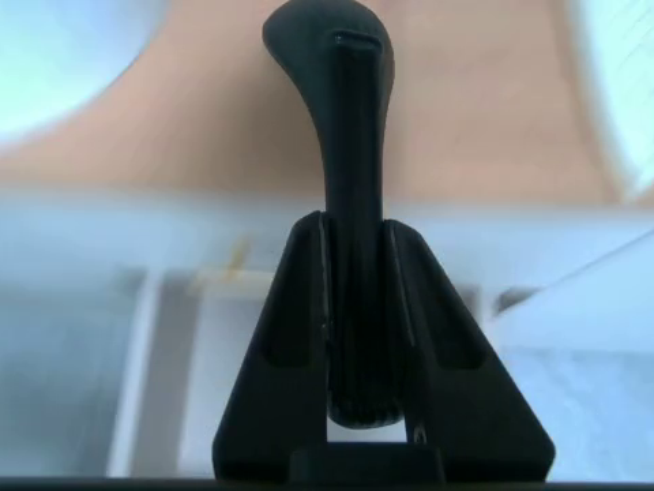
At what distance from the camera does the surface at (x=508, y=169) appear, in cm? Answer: 19.9
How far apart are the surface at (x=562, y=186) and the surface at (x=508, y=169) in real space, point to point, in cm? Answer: 2.5
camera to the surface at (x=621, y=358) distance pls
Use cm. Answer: 89.0
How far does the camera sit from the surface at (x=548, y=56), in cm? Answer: 21.3
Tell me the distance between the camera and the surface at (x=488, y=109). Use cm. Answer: 20.9
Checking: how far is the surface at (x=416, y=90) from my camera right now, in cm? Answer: 21.4
